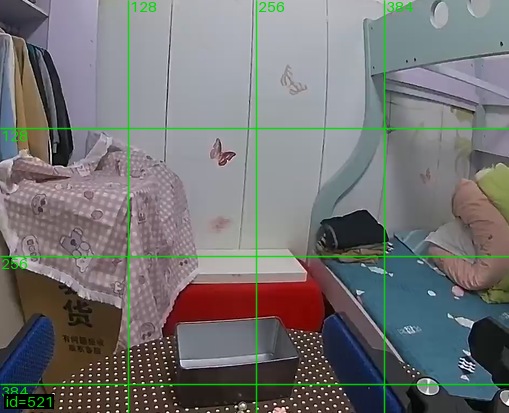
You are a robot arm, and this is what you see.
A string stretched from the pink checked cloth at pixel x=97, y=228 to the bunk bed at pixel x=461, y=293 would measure 1.49 m.
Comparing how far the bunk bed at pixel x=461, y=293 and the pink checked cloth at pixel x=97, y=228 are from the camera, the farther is the bunk bed.
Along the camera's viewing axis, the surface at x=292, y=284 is 1.49 m out.
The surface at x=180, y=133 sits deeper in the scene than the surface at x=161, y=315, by 0.54 m.
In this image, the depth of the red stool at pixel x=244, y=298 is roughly 1.44 m.
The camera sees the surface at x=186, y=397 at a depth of 0.34 m.
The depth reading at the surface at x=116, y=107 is 1.49 m.
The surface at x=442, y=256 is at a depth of 1.50 m.
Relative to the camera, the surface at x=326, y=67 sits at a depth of 1.64 m.
